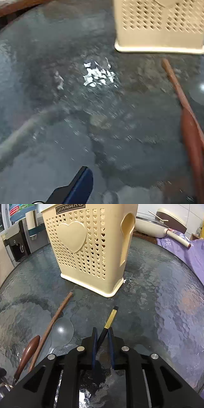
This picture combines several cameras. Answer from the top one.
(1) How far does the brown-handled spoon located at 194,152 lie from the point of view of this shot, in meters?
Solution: Roughly 0.147 meters.
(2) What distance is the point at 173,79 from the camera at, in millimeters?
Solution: That's 218 millimeters.
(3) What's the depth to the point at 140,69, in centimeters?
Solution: Approximately 24.4 centimeters.
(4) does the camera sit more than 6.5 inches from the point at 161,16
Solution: Yes.
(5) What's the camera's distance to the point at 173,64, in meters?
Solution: It's roughly 0.244 meters from the lens.
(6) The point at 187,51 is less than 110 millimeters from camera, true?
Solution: No.
